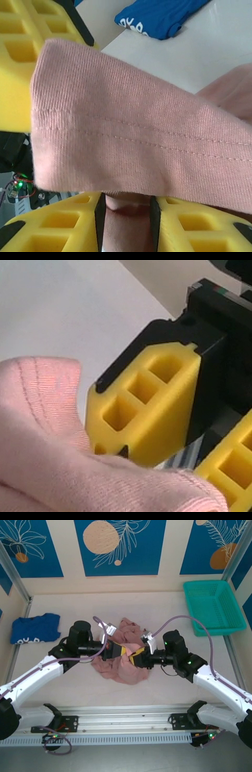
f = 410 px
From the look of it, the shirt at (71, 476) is 77 mm from the camera.
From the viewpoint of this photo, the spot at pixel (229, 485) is 120 mm away.
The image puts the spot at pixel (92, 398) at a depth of 148 mm.
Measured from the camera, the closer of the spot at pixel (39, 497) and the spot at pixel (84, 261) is the spot at pixel (39, 497).
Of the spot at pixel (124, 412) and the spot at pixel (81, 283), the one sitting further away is the spot at pixel (81, 283).
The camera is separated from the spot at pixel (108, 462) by 82 mm.
